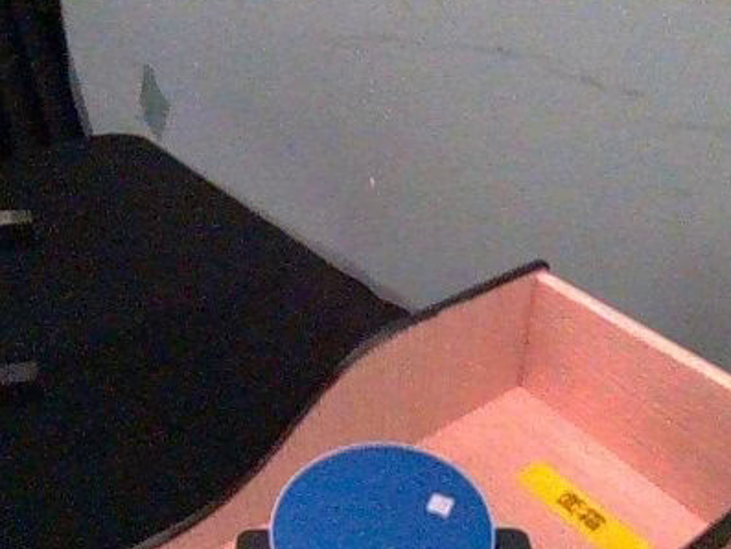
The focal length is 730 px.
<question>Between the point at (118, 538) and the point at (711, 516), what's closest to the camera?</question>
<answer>point at (711, 516)</answer>
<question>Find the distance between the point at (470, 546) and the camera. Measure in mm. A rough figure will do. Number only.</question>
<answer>145</answer>
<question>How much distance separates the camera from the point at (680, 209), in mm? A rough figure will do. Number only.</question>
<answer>307</answer>
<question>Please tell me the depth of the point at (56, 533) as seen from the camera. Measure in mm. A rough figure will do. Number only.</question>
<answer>336</answer>
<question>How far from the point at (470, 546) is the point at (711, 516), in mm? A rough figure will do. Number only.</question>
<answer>127</answer>
